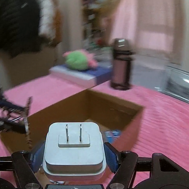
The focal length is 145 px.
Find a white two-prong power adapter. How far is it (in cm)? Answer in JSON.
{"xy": [74, 150], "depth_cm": 10.8}
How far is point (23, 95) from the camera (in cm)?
75.0
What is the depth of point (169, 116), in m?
0.493
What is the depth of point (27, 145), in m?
0.366
